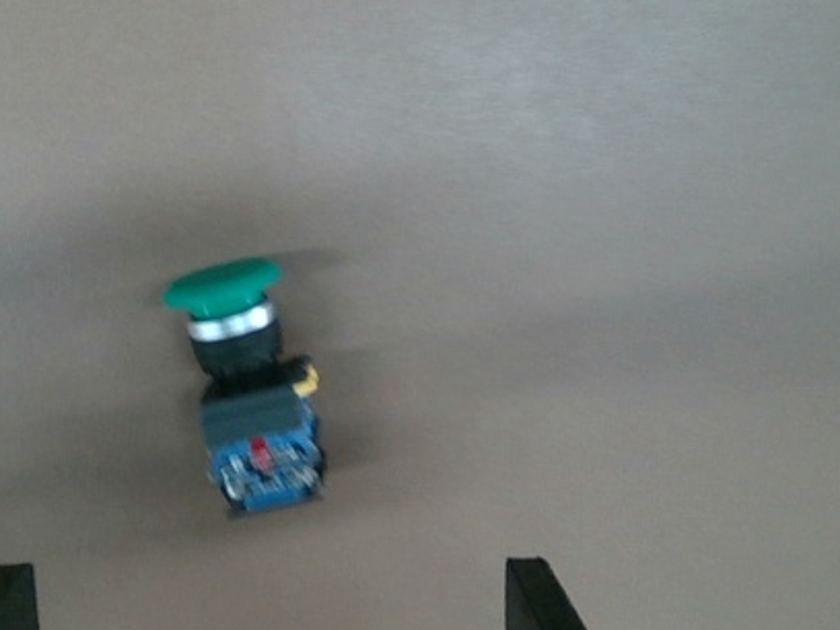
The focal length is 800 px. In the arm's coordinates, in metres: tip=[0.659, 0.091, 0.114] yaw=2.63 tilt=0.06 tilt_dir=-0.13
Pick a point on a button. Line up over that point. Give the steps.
Button: pixel (252, 388)
Where the gripper would land: (305, 424)
Gap right in the image ~ -0.017 m
Gap up in the image ~ 0.012 m
Image right, in the arm's axes = (cos(yaw), sin(yaw)) = (cos(2.63), sin(2.63)) = (-0.872, 0.490)
Image up, in the arm's axes = (-sin(yaw), cos(yaw)) = (-0.490, -0.872)
Move = gap right * image right + gap up * image up = -0.017 * (-0.872, 0.490) + 0.012 * (-0.490, -0.872) = (0.009, -0.019) m
New position = tip + move = (0.659, 0.091) + (0.009, -0.019) = (0.668, 0.072) m
Length of the move = sqrt(0.009**2 + (-0.019)**2) = 0.021 m
Lined up already (within 0.02 m)? 0.021 >= 0.02, so no
